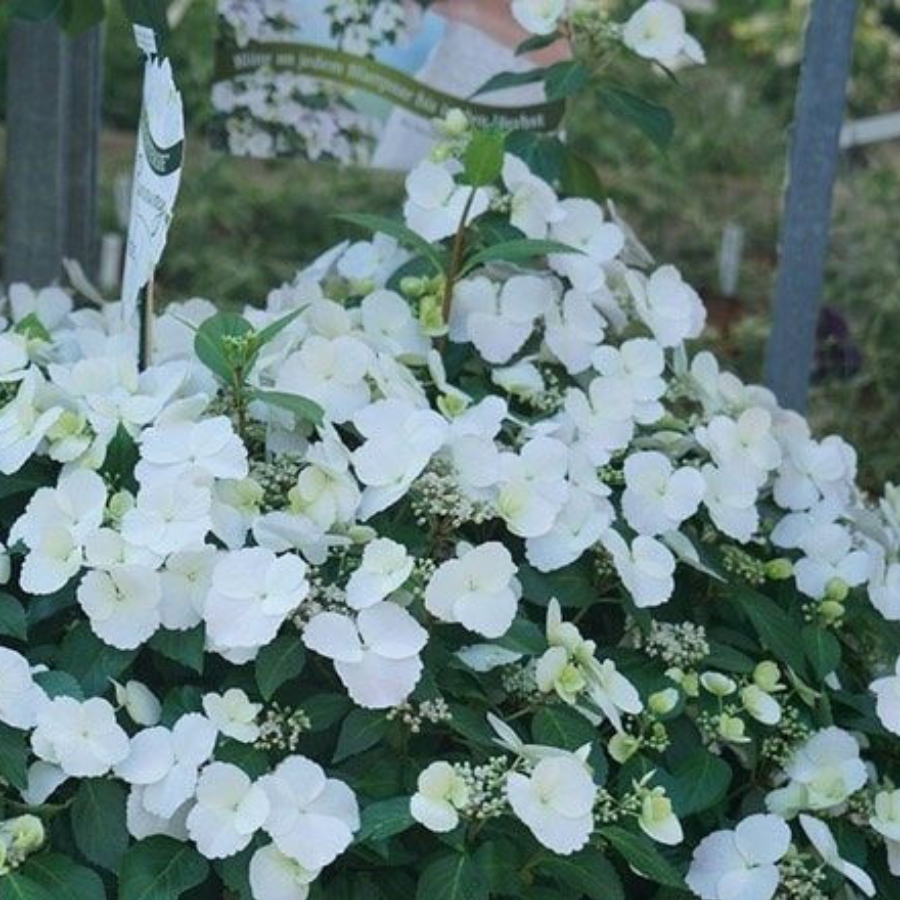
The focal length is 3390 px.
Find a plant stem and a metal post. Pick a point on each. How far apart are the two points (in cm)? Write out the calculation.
Plant stem: pixel (457, 258), depth ≈ 158.9 cm
Metal post: pixel (52, 152), depth ≈ 200.2 cm
Difference across the image ≈ 24.4 cm
Depth difference = 200.2 − 158.9 = 41.3 cm
Distance = √(difference across the image² + depth difference²) = √(24.4² + 41.3²) = 48.0 cm
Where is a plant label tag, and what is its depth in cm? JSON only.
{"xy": [150, 183], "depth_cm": 151.2}
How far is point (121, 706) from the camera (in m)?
1.424
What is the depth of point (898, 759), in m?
1.541
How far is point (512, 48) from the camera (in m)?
2.029
